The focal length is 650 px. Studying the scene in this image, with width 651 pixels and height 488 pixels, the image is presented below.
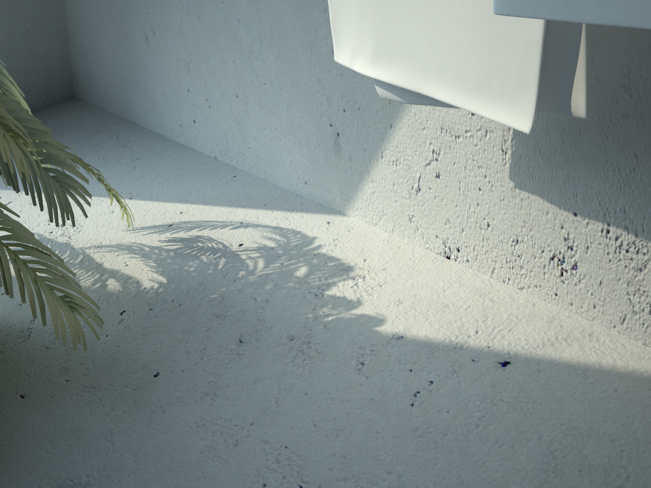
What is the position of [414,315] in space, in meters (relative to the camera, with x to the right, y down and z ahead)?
(0.18, 0.15, 1.33)

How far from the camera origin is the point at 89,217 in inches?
76.9

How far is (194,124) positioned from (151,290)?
0.80 m

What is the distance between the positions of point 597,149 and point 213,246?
0.98 metres

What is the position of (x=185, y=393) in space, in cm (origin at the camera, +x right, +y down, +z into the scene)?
(-27, 29, 125)

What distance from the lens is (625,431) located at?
3.34 feet

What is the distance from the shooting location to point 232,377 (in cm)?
127

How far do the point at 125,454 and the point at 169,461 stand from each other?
91 millimetres

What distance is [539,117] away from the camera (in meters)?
1.11

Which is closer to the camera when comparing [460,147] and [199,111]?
[460,147]

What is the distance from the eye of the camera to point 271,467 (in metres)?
1.07

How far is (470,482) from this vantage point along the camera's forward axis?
38.9 inches

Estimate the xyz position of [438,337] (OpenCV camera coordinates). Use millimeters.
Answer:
(220, 182, 1269)

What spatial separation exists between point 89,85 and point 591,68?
2337mm

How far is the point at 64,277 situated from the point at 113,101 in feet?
5.44

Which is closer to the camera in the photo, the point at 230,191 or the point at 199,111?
the point at 230,191

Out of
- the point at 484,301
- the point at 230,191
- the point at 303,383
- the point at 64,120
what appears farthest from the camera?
the point at 64,120

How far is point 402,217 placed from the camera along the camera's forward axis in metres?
1.54

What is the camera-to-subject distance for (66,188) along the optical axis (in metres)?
1.31

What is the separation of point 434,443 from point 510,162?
525mm

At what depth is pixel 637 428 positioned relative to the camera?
1.02 m

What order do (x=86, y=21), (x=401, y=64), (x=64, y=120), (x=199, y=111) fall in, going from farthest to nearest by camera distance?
(x=64, y=120) > (x=86, y=21) > (x=199, y=111) > (x=401, y=64)

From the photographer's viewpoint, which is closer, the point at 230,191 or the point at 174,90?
the point at 230,191
